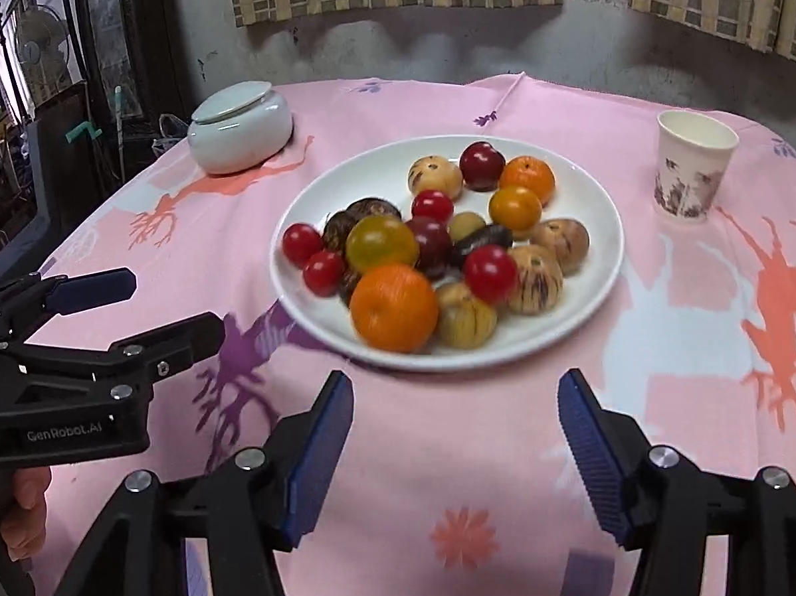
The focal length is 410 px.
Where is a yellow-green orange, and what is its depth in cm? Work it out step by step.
Location: (383, 243)
Opposite edges: (345, 249), (413, 236)
Span in the image = √((413 − 345)² + (249 − 236)²) = 69 px
Physical span ≈ 4.1 cm
Depth = focal length × physical span ÷ span in the image = 410 × 4.1 ÷ 69 = 24.4 cm
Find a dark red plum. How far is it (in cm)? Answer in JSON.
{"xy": [430, 243], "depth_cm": 24.9}
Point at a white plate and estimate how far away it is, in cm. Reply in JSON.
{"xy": [355, 172], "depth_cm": 35.7}
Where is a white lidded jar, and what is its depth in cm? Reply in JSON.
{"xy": [240, 125], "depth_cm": 39.7}
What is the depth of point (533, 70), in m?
0.903
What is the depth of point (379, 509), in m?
0.177
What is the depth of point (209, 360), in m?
0.242
